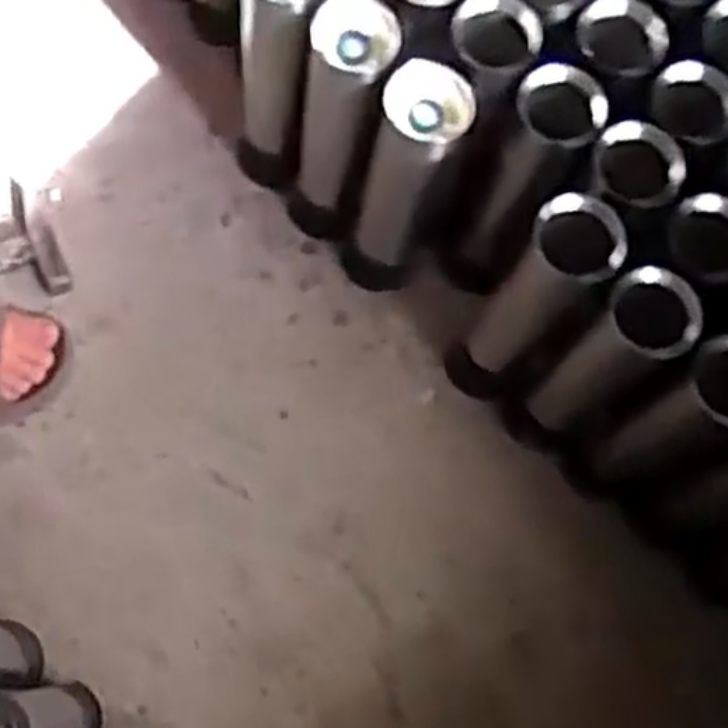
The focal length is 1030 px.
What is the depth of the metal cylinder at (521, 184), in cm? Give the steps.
Edges: (585, 71), (450, 277)
Real size ≈ 21.0 cm
Size in the image = √((585 − 450)² + (277 − 71)²) = 246 px
Distance from the camera = focal length × real size / size in the image = 1030 × 21.0 / 246 = 87.9 cm
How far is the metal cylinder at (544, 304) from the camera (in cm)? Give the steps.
Edges: (603, 202), (480, 397)
Real size ≈ 19.5 cm
Size in the image = √((603 − 480)² + (397 − 202)²) = 231 px
Distance from the camera = focal length × real size / size in the image = 1030 × 19.5 / 231 = 86.9 cm
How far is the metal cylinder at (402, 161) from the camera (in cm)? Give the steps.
Edges: (436, 61), (379, 290)
Real size ≈ 20.5 cm
Size in the image = √((436 − 379)² + (290 − 61)²) = 236 px
Distance from the camera = focal length × real size / size in the image = 1030 × 20.5 / 236 = 89.5 cm
